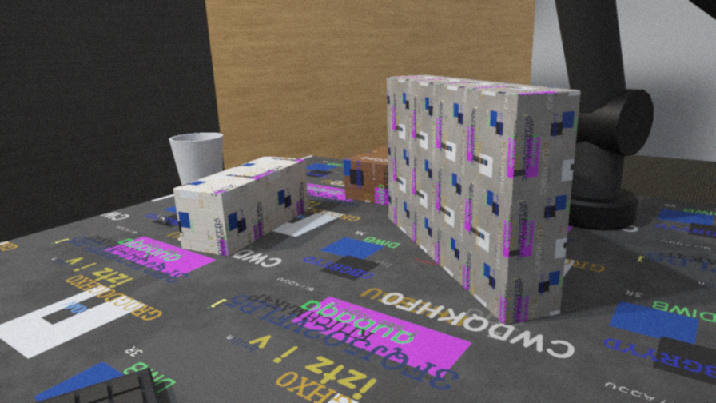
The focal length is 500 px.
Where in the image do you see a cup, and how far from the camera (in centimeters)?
[197,155], 77.5 centimeters

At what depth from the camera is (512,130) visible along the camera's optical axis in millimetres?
377

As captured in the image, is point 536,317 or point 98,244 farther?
point 98,244

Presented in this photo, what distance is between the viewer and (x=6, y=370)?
0.38m

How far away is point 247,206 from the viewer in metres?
0.61

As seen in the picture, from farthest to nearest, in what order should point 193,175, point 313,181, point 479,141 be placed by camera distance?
point 313,181 → point 193,175 → point 479,141

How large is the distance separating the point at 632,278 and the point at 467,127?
0.23 m

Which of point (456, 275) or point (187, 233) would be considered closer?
point (456, 275)

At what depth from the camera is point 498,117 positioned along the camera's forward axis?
395 mm

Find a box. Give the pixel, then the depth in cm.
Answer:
(486, 185), 42.4 cm

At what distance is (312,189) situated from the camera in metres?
0.85

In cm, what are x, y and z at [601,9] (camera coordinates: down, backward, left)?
(-20.5, -53.6, -25.9)

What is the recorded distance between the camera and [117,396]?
1.064 feet

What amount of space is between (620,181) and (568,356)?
33.7cm

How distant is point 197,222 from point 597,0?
50.3 cm

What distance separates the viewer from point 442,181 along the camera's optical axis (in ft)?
1.67

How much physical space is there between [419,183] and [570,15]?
24.6 cm

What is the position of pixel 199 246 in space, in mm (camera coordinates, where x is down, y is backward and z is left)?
(54, -598, 189)

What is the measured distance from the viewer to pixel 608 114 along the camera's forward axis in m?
0.58
